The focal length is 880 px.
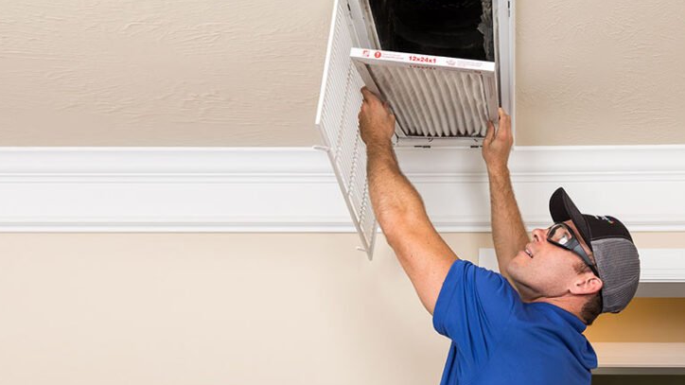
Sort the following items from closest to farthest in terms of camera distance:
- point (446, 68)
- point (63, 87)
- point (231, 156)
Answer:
point (446, 68), point (63, 87), point (231, 156)

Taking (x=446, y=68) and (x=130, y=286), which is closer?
(x=446, y=68)

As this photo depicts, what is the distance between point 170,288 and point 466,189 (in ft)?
2.80

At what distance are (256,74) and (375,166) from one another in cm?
35

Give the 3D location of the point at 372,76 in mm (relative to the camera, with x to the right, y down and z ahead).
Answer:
(63, -249, 1879)

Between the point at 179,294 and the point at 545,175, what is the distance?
1.04 metres

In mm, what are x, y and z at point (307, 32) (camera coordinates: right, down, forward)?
(-74, -331, 1809)

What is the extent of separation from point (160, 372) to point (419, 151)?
0.91m

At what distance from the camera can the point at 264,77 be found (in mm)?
1990

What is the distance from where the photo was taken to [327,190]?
2428 mm

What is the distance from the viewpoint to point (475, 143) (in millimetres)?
2356

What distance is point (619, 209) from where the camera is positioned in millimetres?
2378

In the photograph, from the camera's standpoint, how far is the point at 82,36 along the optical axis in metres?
1.83

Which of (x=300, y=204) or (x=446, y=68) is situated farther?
(x=300, y=204)

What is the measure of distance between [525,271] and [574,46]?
1.58 feet

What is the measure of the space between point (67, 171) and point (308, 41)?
95cm

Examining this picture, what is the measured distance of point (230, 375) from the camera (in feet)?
7.55

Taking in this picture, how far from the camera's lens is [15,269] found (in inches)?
94.8

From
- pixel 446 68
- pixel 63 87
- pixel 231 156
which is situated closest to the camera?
pixel 446 68

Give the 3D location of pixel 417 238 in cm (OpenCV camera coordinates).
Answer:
(15, 9, 179)

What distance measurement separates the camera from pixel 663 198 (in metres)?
2.38

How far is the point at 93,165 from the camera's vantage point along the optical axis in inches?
95.2

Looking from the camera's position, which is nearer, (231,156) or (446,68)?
(446,68)
